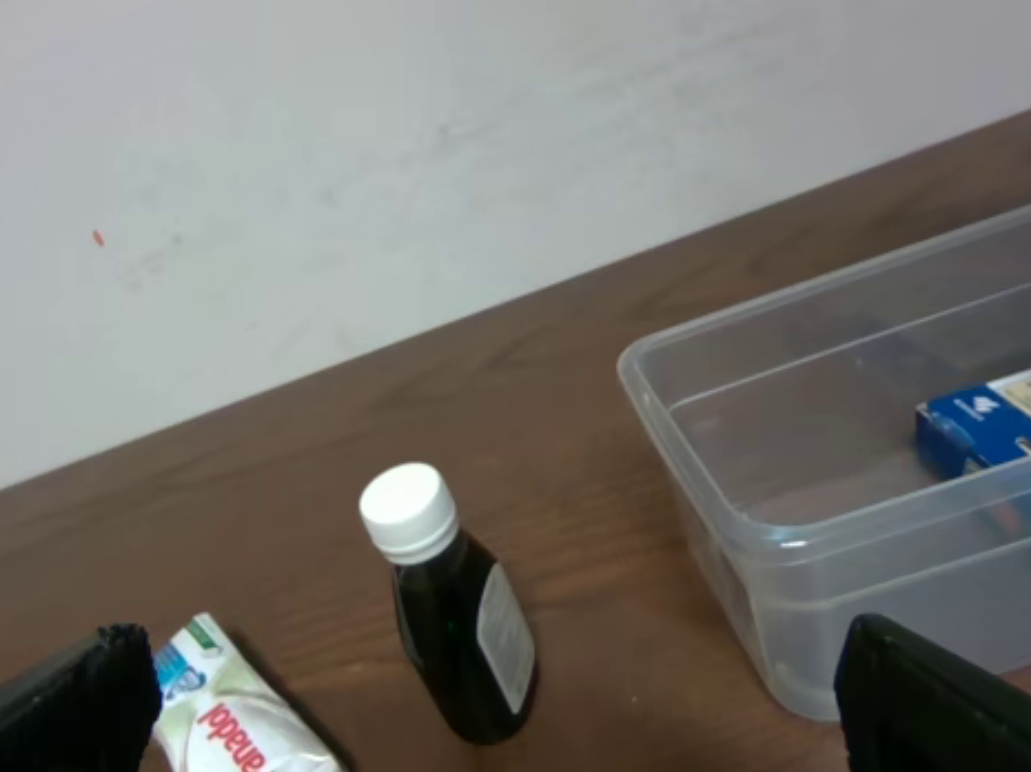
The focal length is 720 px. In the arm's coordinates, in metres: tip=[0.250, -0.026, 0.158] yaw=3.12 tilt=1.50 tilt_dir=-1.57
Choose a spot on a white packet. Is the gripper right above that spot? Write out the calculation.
White packet: at (240, 744)
Going straight down, the gripper lands: below the image
Gap right in the image ~ -0.138 m
Gap up in the image ~ 0.106 m
Image right, in the arm's axes = (cos(yaw), sin(yaw)) = (cos(3.12), sin(3.12)) = (-1.000, 0.022)
Image up, in the arm's axes = (-sin(yaw), cos(yaw)) = (-0.022, -1.000)
Move = gap right * image right + gap up * image up = -0.138 * (-1.000, 0.022) + 0.106 * (-0.022, -1.000) = (0.136, -0.109) m
Goal = tip + move = (0.250, -0.026) + (0.136, -0.109) = (0.386, -0.135) m
Length of the move = sqrt(0.136**2 + (-0.109)**2) = 0.174 m
Lined up (within 0.02 m)? 0.174 >= 0.02, so no
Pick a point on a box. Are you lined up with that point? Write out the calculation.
Box: at (777, 389)
Going straight down, the gripper lands: below the image
Gap right in the image ~ 0.104 m
Gap up in the image ~ 0.212 m
Image right, in the arm's axes = (cos(yaw), sin(yaw)) = (cos(3.12), sin(3.12)) = (-1.000, 0.022)
Image up, in the arm's axes = (-sin(yaw), cos(yaw)) = (-0.022, -1.000)
Move = gap right * image right + gap up * image up = 0.104 * (-1.000, 0.022) + 0.212 * (-0.022, -1.000) = (-0.109, -0.210) m
Goal = tip + move = (0.250, -0.026) + (-0.109, -0.210) = (0.141, -0.236) m
Length of the move = sqrt((-0.109)**2 + (-0.210)**2) = 0.237 m
Lined up (within 0.02 m)? 0.237 >= 0.02, so no
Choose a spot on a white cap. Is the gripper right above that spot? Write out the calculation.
White cap: at (409, 502)
Going straight down, the gripper lands: below the image
Gap right in the image ~ -0.043 m
Gap up in the image ~ 0.123 m
Image right, in the arm's axes = (cos(yaw), sin(yaw)) = (cos(3.12), sin(3.12)) = (-1.000, 0.022)
Image up, in the arm's axes = (-sin(yaw), cos(yaw)) = (-0.022, -1.000)
Move = gap right * image right + gap up * image up = -0.043 * (-1.000, 0.022) + 0.123 * (-0.022, -1.000) = (0.040, -0.124) m
Goal = tip + move = (0.250, -0.026) + (0.040, -0.124) = (0.290, -0.150) m
Length of the move = sqrt(0.040**2 + (-0.124)**2) = 0.130 m
Lined up (within 0.02 m)? 0.130 >= 0.02, so no
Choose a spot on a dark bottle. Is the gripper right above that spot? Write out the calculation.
Dark bottle: at (466, 635)
Going straight down, the gripper lands: below the image
Gap right in the image ~ -0.038 m
Gap up in the image ~ 0.111 m
Image right, in the arm's axes = (cos(yaw), sin(yaw)) = (cos(3.12), sin(3.12)) = (-1.000, 0.022)
Image up, in the arm's axes = (-sin(yaw), cos(yaw)) = (-0.022, -1.000)
Move = gap right * image right + gap up * image up = -0.038 * (-1.000, 0.022) + 0.111 * (-0.022, -1.000) = (0.036, -0.112) m
Goal = tip + move = (0.250, -0.026) + (0.036, -0.112) = (0.286, -0.138) m
Length of the move = sqrt(0.036**2 + (-0.112)**2) = 0.118 m
Lined up (within 0.02 m)? 0.118 >= 0.02, so no
